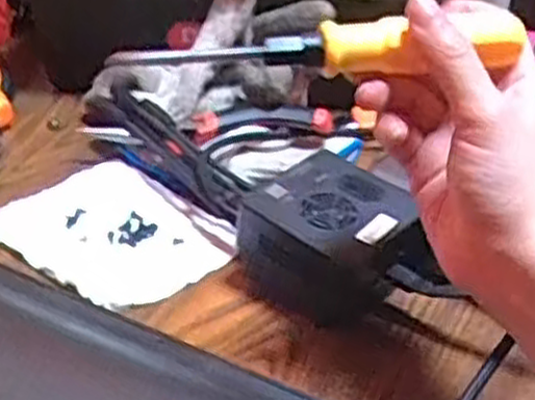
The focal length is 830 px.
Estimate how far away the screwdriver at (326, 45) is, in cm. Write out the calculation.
Edges: (109, 61), (527, 37)
Actual size parallel to the image plane ≈ 16.0 cm
Size in the image = √((527 - 109)² + (61 - 37)²) = 419 px
Distance = focal length × actual size / size in the image = 830 × 16.0 / 419 = 31.7 cm
